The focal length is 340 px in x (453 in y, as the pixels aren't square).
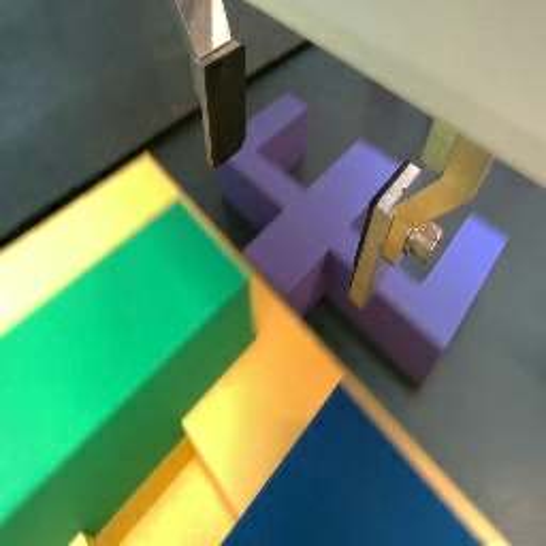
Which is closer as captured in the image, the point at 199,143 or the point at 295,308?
the point at 295,308

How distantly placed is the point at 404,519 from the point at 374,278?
65 millimetres

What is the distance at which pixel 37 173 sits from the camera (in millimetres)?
217

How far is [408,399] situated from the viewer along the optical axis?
162mm

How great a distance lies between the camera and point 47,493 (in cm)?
7.5

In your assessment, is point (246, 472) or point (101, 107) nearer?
point (246, 472)

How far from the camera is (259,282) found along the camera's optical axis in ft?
0.424

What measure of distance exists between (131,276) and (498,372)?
0.175 m

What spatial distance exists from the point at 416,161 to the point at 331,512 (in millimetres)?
227

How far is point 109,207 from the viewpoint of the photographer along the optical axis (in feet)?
0.495

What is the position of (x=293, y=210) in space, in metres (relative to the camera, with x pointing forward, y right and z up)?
(0.183, 0.015, 0.027)

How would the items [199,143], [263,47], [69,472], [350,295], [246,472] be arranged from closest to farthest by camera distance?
[69,472] → [246,472] → [350,295] → [199,143] → [263,47]

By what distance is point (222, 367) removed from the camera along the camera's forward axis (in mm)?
109

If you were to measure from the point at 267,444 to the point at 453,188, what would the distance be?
0.247ft

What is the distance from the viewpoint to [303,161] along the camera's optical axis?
0.250 m

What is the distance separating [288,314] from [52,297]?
0.075m

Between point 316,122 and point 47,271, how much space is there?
0.694 feet

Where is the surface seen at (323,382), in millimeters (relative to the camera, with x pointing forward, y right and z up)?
(109, 19, -26)

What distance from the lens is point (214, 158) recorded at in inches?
6.34

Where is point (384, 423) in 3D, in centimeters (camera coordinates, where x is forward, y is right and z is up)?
(10.3, 3.7, -3.5)

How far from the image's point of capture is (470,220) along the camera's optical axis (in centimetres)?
17.6

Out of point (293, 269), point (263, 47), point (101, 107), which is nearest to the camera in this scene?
point (293, 269)

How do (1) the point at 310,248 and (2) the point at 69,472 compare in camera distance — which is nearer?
(2) the point at 69,472
